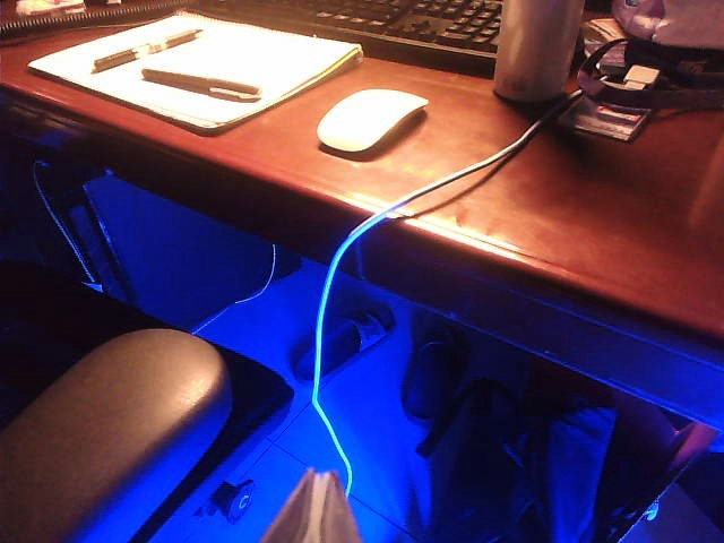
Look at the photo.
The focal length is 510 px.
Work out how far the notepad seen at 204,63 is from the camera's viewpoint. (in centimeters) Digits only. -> 53.4
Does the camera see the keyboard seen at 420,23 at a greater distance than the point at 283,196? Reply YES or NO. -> YES
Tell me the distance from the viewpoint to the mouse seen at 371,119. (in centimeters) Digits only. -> 41.6
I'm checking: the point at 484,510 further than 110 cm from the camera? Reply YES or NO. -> NO
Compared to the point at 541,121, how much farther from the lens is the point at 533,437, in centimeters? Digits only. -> 26.5
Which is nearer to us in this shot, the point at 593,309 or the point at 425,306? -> point at 593,309
